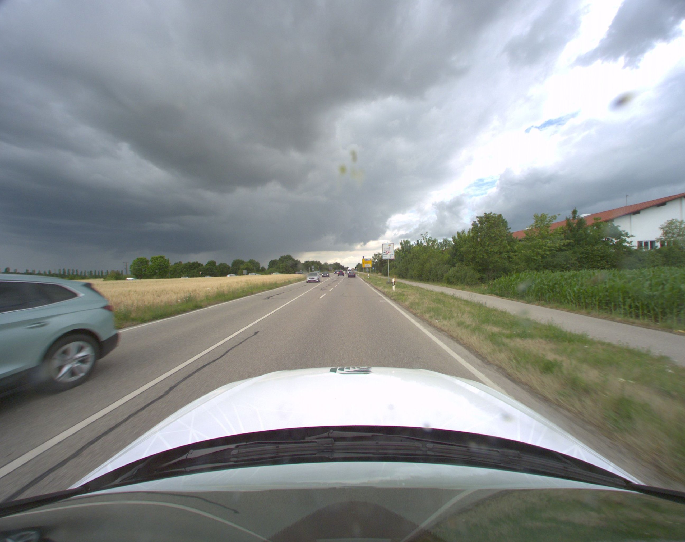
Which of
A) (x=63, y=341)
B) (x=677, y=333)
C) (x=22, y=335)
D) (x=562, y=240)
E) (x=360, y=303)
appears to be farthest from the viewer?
(x=562, y=240)

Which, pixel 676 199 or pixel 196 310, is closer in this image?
pixel 196 310

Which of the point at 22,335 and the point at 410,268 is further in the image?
the point at 410,268

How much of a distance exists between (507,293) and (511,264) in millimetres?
13615

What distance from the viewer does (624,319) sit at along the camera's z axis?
758cm

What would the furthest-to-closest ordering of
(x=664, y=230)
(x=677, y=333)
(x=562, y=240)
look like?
(x=664, y=230), (x=562, y=240), (x=677, y=333)

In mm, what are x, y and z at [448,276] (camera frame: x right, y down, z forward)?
(10377, 745, 26177)

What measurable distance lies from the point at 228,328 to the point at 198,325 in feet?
5.16

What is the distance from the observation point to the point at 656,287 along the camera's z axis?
25.3 feet

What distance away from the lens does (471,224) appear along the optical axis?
24453 millimetres

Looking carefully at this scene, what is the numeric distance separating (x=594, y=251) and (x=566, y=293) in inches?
688

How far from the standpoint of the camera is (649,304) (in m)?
7.79

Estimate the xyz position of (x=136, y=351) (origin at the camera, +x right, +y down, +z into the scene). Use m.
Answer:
(-3.84, 1.47, 4.67)

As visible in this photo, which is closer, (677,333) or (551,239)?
(677,333)

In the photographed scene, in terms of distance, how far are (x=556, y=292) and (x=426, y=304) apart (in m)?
6.58

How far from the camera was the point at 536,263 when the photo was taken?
2387cm

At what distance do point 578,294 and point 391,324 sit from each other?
854 centimetres

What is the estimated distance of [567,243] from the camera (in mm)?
23040

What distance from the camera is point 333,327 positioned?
701 centimetres

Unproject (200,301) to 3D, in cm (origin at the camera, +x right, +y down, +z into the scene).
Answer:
(-719, 155, 1252)

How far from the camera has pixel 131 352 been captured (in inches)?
180

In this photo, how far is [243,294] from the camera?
1857 cm

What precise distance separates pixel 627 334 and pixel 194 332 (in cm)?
1073
